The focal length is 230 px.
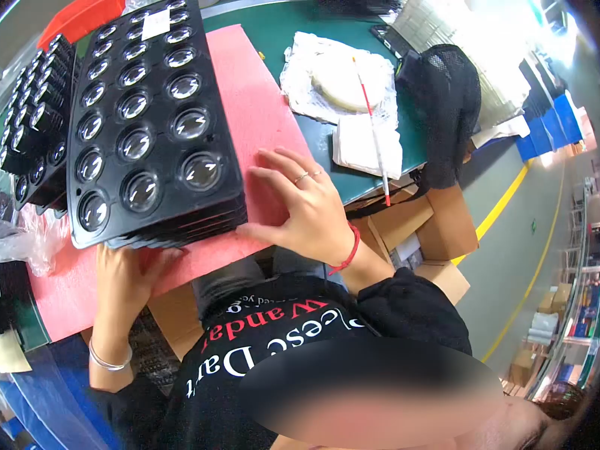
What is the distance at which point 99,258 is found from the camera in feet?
0.576

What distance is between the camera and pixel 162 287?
22.8 centimetres

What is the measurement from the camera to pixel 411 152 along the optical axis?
34.7 centimetres

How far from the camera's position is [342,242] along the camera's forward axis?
0.831 feet

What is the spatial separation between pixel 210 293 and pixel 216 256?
300 millimetres

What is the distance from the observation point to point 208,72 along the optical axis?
99mm

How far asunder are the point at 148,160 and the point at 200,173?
0.028m

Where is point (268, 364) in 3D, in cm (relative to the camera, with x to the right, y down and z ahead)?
(-3.1, 15.5, 22.0)

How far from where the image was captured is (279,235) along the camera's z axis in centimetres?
24.5

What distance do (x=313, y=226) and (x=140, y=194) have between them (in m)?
0.175

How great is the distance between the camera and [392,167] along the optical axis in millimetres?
306

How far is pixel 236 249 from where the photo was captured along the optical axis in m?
0.259

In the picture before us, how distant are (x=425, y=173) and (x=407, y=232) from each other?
1.954 ft

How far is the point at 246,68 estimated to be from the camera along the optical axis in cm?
27.6

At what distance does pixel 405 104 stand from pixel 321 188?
24.3cm

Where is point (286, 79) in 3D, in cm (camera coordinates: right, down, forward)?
(-1.7, -21.7, 29.6)

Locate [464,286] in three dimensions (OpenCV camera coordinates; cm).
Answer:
(71.2, 26.4, 77.8)
